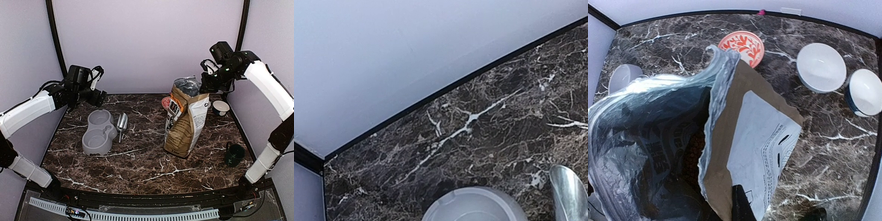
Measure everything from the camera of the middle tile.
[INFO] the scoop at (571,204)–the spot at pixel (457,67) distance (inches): 13.6
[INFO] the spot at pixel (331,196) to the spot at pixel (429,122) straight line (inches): 10.2
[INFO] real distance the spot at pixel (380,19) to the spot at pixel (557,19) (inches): 14.5
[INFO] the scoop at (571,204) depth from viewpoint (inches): 10.2
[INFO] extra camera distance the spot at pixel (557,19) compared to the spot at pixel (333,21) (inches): 4.6
